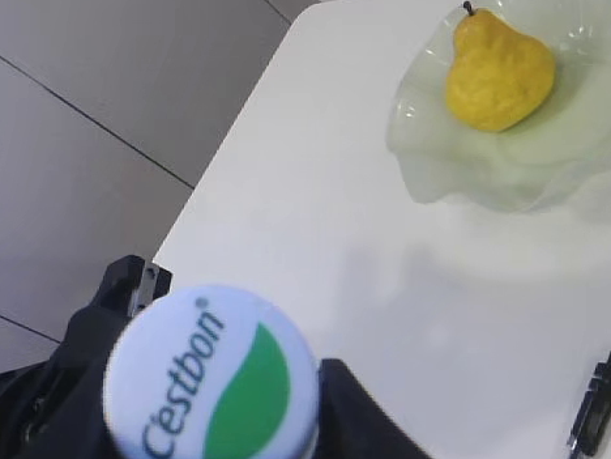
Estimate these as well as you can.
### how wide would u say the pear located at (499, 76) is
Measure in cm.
Somewhere near 7.1 centimetres.

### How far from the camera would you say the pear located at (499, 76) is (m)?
The camera is 0.456 metres from the pear located at (499, 76).

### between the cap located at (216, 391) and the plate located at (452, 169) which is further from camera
That would be the plate.

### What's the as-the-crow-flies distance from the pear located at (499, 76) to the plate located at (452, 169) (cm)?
Close to 7.1 centimetres.

